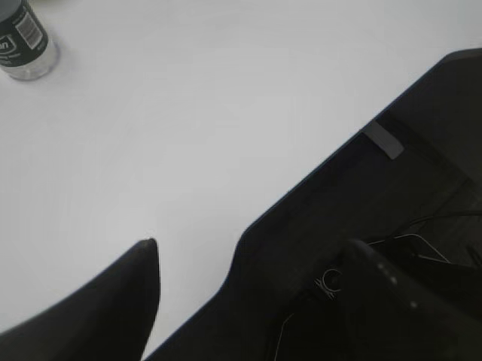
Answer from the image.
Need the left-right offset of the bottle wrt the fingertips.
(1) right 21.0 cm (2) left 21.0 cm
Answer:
(2) left 21.0 cm
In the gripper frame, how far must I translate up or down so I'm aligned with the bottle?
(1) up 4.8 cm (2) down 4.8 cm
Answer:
(1) up 4.8 cm
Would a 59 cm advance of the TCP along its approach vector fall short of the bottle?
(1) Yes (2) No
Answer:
(2) No
